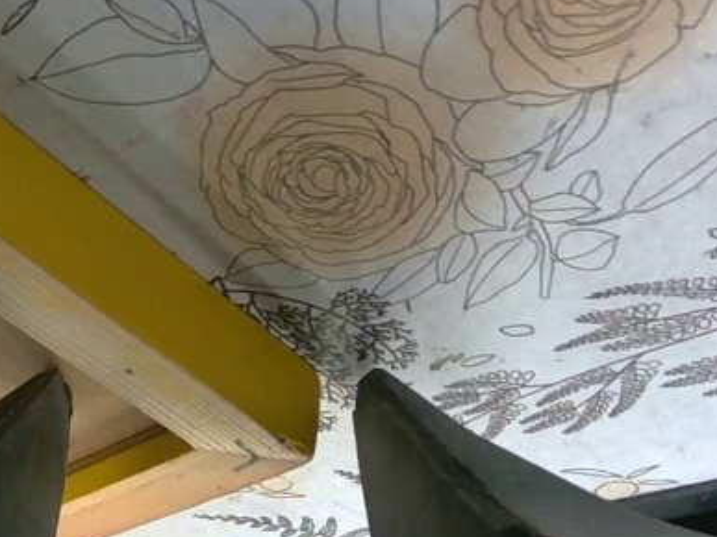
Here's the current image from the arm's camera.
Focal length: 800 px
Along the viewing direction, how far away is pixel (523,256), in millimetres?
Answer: Roughly 132 millimetres from the viewpoint.
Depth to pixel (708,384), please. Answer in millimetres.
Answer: Roughly 154 millimetres from the viewpoint.
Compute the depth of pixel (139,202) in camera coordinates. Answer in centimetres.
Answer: 12.4 centimetres from the camera.
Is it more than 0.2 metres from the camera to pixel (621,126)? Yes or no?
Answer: no
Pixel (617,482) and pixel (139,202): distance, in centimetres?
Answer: About 11.7 centimetres.
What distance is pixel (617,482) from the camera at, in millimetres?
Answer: It's roughly 178 millimetres from the lens.
